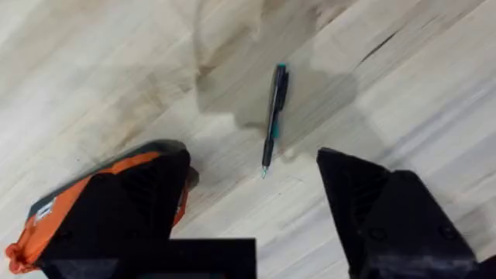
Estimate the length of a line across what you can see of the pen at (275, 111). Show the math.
Real span ≈ 13.0 cm
Opposite edges: (267, 169), (282, 64)
Span in pixels = √((282 - 267)² + (169 - 64)²) = 106 px
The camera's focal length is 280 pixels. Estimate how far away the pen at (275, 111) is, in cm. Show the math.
Distance from the camera = focal length × real span / span in pixels = 280 × 13.0 / 106 = 34.3 cm
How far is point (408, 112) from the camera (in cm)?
34.8
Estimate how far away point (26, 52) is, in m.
0.336
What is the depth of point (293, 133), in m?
0.358
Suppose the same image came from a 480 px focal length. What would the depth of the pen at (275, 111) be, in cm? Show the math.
Distance from the camera = focal length × real span / span in pixels = 480 × 13.0 / 106 = 58.9 cm
